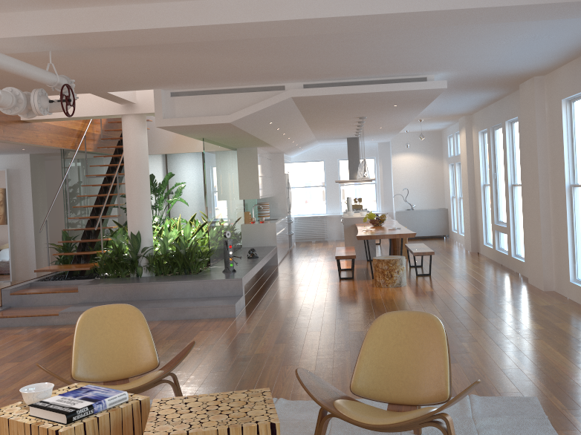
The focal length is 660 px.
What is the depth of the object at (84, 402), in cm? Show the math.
Edges: (28, 413), (128, 394)
Real size ~ 46.1 cm
Apparent size = sqrt((128 - 28)**2 + (413 - 394)**2) = 102 px
Distance = focal length * real size / apparent size = 660 * 46.1 / 102 = 298.3 cm
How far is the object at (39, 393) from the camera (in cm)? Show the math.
Edges: (22, 397), (54, 385)
Real size ~ 15.9 cm
Apparent size = sqrt((54 - 22)**2 + (397 - 385)**2) = 34 px
Distance = focal length * real size / apparent size = 660 * 15.9 / 34 = 308.6 cm
